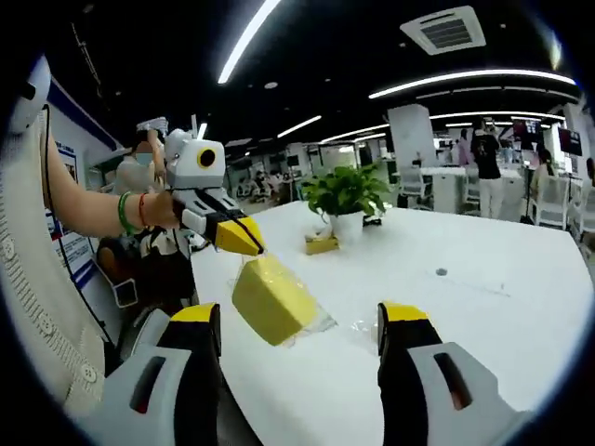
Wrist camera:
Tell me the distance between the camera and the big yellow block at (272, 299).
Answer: roughly 178 millimeters
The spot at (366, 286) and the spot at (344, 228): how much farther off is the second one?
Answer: roughly 290 millimeters
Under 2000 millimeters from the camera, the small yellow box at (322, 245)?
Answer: yes
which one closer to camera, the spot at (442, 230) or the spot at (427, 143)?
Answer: the spot at (442, 230)
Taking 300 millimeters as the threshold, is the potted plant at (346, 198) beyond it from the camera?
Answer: yes
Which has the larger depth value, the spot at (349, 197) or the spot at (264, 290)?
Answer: the spot at (349, 197)
